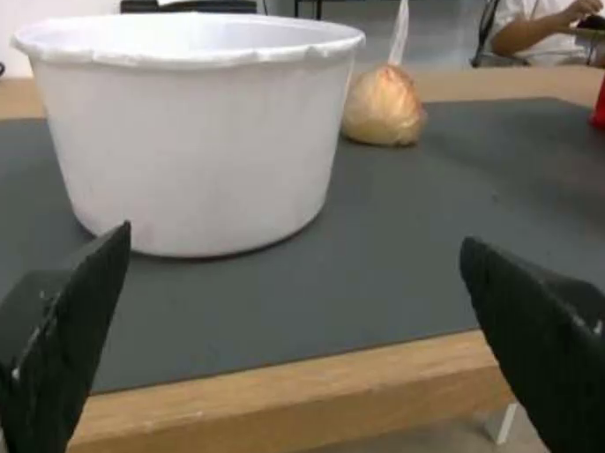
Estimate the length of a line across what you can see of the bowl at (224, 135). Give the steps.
True size ≈ 18.4 cm
Opposite edges: (50, 135), (338, 135)
Size in the image = 338 - 50 = 288 px
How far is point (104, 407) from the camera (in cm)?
18.3
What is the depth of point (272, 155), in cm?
25.6
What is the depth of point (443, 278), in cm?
26.7
